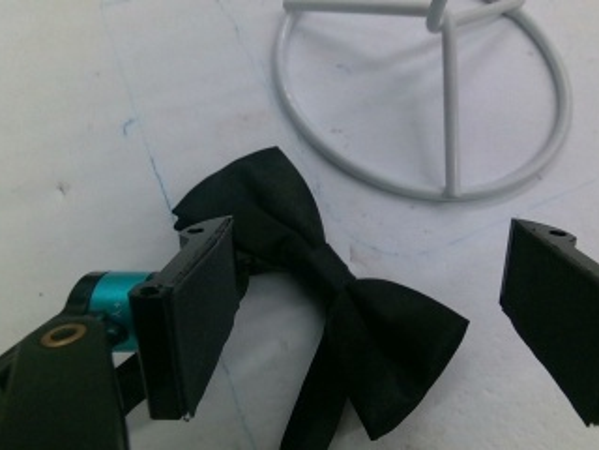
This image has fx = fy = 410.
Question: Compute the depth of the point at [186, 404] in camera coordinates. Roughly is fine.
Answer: Estimated at 7 cm.

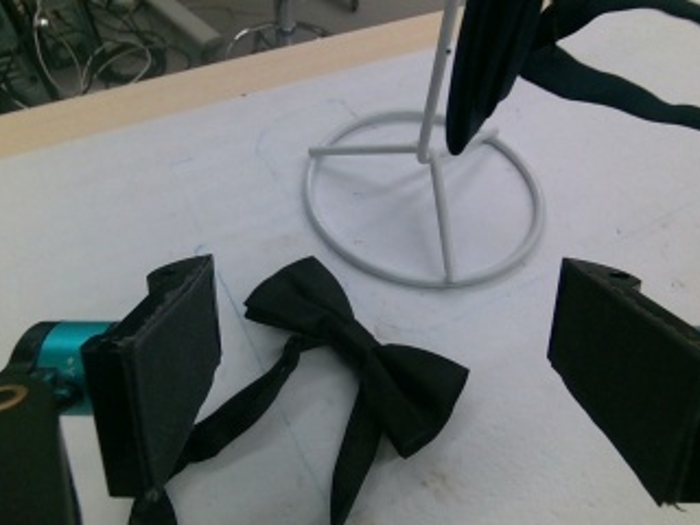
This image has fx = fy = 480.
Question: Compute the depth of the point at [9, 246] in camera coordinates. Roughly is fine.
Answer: Estimated at 23 cm.

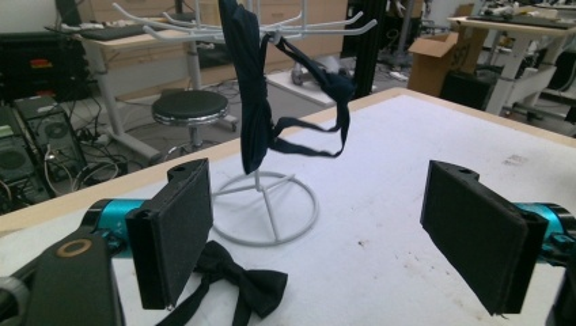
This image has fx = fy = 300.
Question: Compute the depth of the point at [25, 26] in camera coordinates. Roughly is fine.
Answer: Estimated at 218 cm.

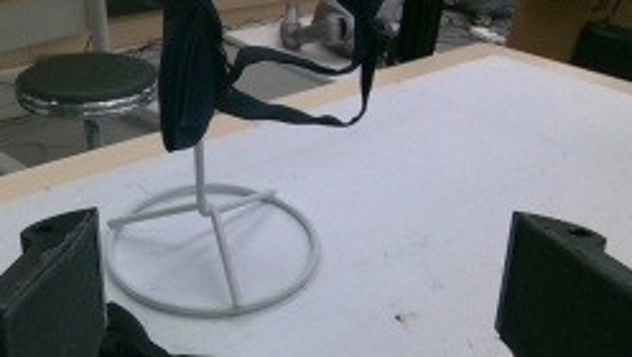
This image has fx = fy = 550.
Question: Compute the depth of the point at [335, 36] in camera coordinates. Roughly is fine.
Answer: Estimated at 264 cm.

